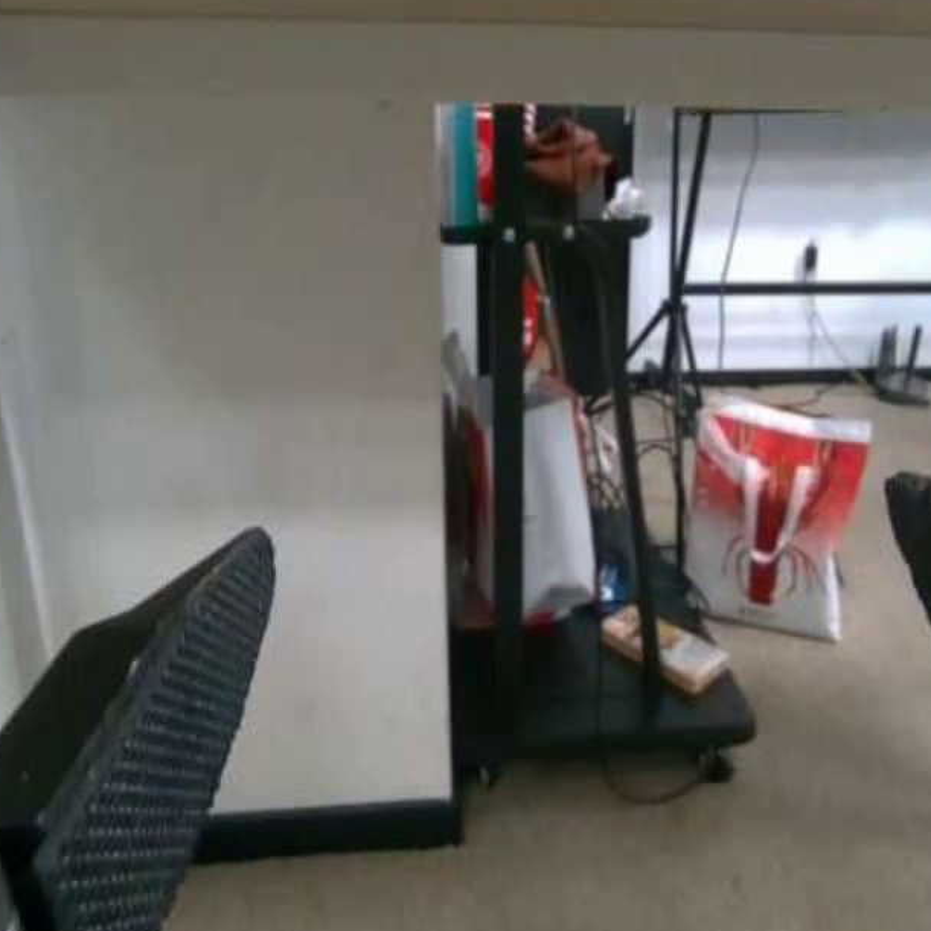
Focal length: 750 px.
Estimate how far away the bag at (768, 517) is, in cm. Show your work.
True size ≈ 25.4 cm
Endpoints: (691, 506), (842, 528)
Size in pixels = √((842 − 691)² + (528 − 506)²) = 153 px
Distance from the camera = focal length × true size / size in pixels = 750 × 25.4 / 153 = 124.5 cm
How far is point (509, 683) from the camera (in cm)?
99.8
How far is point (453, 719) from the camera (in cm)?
98.0
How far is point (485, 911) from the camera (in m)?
0.832
